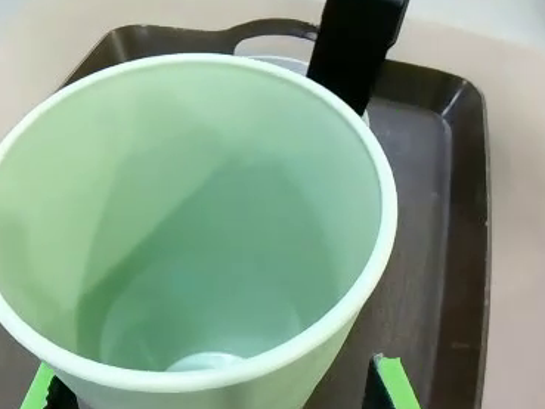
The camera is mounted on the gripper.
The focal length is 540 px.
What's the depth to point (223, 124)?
Approximately 5.2 inches

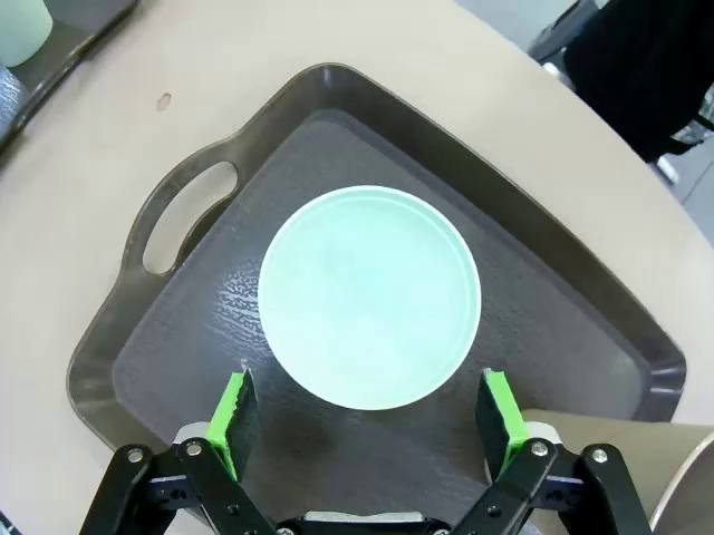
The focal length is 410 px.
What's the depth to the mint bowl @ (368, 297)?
Approximately 8.1 inches

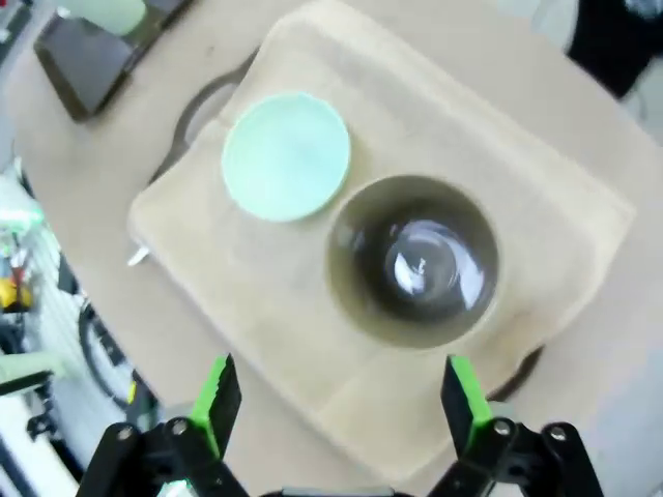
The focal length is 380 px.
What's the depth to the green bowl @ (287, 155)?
Approximately 12.1 inches

